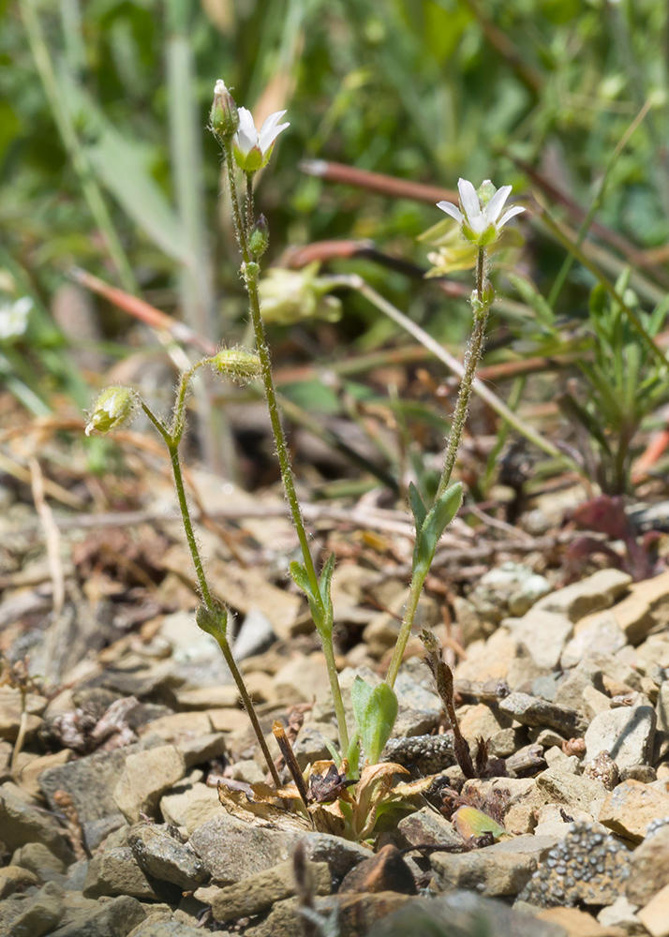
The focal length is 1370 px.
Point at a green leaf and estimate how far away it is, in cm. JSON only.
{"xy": [438, 523], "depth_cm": 17.3}
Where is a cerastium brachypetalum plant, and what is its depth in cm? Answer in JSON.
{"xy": [249, 368], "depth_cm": 17.0}
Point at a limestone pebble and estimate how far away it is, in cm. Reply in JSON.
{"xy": [580, 870], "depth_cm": 15.4}
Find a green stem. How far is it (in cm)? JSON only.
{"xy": [281, 440], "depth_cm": 17.0}
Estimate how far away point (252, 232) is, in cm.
16.2
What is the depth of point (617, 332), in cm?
22.9
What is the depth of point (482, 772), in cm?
18.1
